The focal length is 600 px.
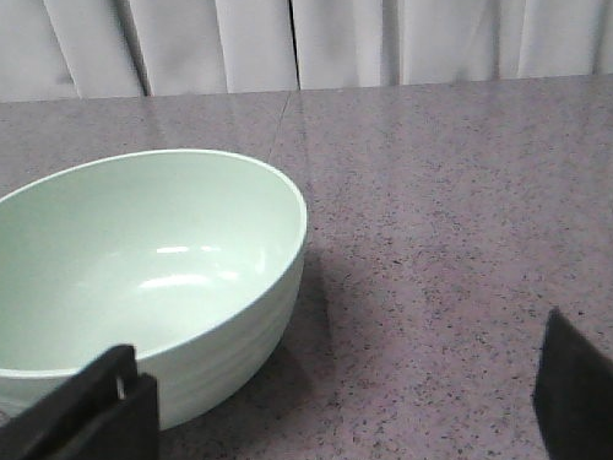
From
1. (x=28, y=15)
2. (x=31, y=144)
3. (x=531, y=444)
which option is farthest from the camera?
(x=28, y=15)

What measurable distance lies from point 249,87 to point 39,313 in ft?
1.480

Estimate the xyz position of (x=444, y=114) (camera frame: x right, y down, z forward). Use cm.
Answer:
(15.0, -12.5, 64.9)

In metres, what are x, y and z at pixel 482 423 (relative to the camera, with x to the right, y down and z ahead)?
(0.093, 0.102, 0.318)

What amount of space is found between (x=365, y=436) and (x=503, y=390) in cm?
8.2

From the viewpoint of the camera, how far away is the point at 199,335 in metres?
0.254

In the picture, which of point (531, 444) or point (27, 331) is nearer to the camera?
point (531, 444)

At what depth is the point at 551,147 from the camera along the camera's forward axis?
564mm

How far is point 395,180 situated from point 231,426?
283 mm

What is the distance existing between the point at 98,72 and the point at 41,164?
7.09 inches

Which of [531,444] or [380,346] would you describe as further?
[380,346]

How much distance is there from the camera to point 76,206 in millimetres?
400

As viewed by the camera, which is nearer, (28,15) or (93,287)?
(93,287)

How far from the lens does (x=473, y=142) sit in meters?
0.588

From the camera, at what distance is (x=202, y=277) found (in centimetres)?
41.3

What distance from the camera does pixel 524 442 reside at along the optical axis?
1.008 ft

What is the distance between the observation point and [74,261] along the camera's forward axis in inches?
15.75

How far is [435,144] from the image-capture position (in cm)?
59.3

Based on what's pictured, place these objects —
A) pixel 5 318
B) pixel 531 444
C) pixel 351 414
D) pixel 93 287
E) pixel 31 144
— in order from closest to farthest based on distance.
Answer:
pixel 531 444, pixel 351 414, pixel 5 318, pixel 93 287, pixel 31 144

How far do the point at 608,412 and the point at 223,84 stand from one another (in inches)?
28.38

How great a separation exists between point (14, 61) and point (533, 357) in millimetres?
702

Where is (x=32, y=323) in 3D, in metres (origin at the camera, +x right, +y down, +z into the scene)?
(-0.163, 0.055, 0.370)

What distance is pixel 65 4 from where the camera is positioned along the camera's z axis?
712 mm
